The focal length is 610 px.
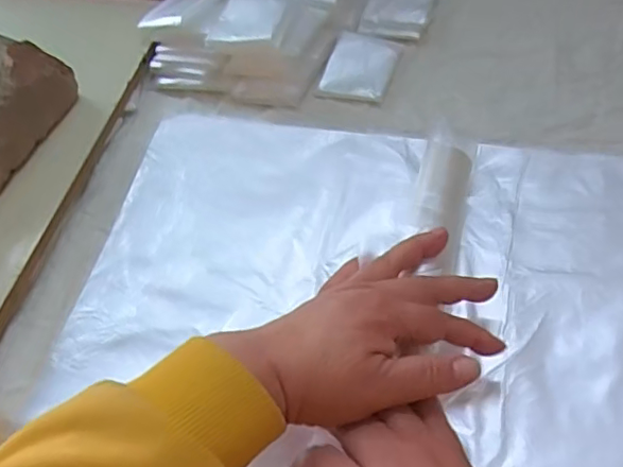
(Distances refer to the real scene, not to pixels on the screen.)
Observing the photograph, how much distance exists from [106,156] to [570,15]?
0.45 m

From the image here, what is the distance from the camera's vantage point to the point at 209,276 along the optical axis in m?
0.46

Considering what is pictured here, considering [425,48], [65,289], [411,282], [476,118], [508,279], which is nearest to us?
[411,282]

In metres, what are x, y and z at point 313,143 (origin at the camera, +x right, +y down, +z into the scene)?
(0.002, -0.076, 0.520)

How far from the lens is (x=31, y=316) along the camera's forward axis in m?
0.46

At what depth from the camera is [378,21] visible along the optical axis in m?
0.59

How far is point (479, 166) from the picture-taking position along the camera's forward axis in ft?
1.59

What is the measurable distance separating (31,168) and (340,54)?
0.29 m

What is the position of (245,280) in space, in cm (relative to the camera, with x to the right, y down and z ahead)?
(-4.8, 3.5, 45.1)

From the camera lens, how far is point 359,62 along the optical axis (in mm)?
567

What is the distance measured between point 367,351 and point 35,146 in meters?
0.35

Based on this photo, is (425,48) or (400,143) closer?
(400,143)

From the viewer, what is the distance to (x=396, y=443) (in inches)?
12.19

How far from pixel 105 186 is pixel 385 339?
0.29 metres

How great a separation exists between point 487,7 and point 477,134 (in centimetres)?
16.8

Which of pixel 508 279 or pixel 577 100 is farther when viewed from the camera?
pixel 577 100

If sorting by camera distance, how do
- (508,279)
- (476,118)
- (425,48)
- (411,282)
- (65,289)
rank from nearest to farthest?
1. (411,282)
2. (508,279)
3. (65,289)
4. (476,118)
5. (425,48)

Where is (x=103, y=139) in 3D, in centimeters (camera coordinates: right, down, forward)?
(-17.9, -8.1, 53.7)

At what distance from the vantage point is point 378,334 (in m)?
0.33

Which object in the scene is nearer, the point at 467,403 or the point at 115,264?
the point at 467,403

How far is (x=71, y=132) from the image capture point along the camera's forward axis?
0.54 metres

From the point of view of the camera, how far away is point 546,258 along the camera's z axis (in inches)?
17.11

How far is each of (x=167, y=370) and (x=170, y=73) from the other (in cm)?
34.4
